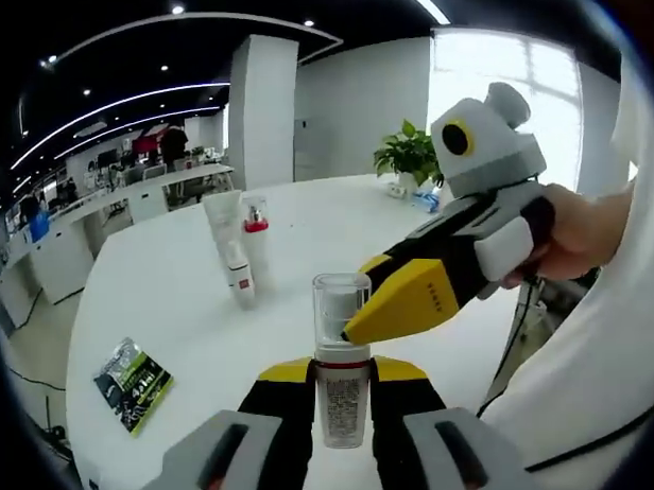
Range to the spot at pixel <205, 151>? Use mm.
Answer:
About 4413 millimeters from the camera.
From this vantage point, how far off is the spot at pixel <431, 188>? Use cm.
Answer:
Roughly 93.1 centimeters.
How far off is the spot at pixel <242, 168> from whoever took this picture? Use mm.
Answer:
I'd say 2534 millimeters.
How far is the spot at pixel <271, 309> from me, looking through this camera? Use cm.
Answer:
It's about 35.1 centimeters away.
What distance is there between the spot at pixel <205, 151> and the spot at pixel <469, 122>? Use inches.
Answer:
Roughly 223.0 inches in a straight line.
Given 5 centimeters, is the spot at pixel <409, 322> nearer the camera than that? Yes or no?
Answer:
no
